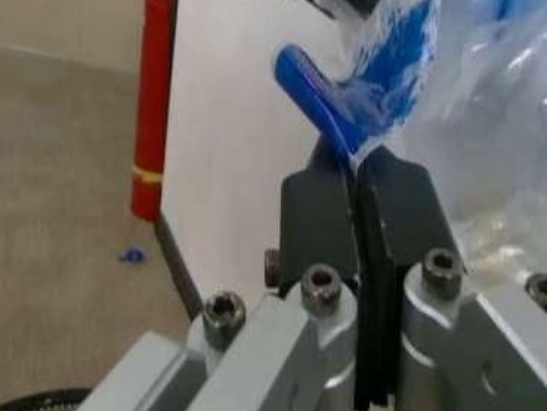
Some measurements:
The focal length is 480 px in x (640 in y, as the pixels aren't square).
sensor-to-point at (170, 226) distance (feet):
3
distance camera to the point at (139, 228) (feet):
4
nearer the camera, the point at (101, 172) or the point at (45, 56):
point at (101, 172)
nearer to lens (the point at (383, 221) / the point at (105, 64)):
point at (383, 221)
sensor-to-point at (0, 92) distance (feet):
5
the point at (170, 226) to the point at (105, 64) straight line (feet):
4
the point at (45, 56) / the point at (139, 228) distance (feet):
4
